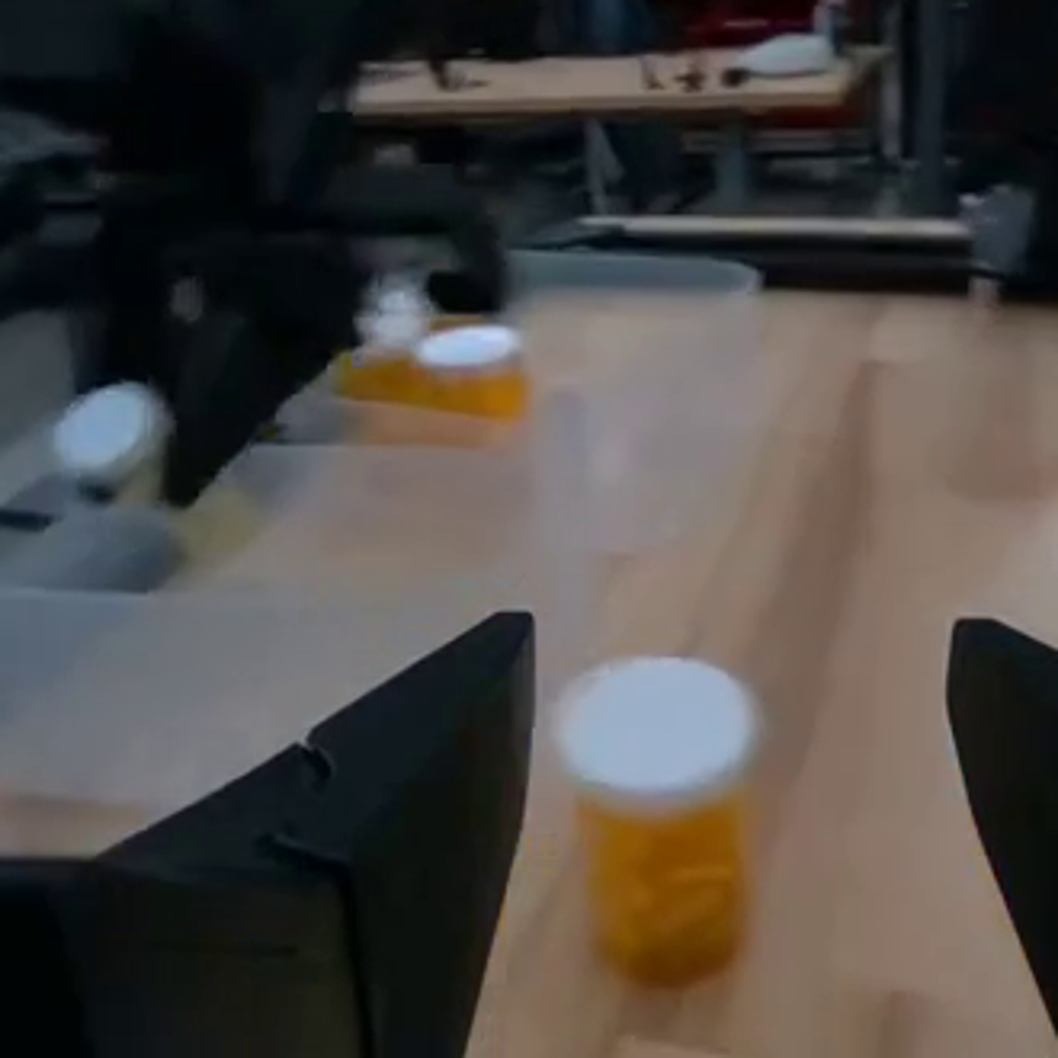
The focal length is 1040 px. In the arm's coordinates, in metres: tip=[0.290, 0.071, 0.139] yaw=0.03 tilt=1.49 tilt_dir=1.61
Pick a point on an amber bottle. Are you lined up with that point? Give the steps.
Amber bottle: at (662, 815)
Going straight down, the gripper lands: below the picture
Gap right in the picture ≈ -0.017 m
Gap up in the picture ≈ 0.078 m
Picture right, in the arm's axes = (cos(yaw), sin(yaw)) = (cos(0.03), sin(0.03)) = (1.000, 0.030)
Picture up, in the arm's axes = (-sin(yaw), cos(yaw)) = (-0.030, 1.000)
Move = gap right · picture right + gap up · picture up = -0.017 · (1.000, 0.030) + 0.078 · (-0.030, 1.000) = (-0.019, 0.077) m
New position = tip + move = (0.290, 0.071) + (-0.019, 0.077) = (0.271, 0.148) m
Distance to move = √((-0.019)² + 0.077²) = 0.079 m
Lined up (within 0.02 m)? 0.079 ≥ 0.02, so no
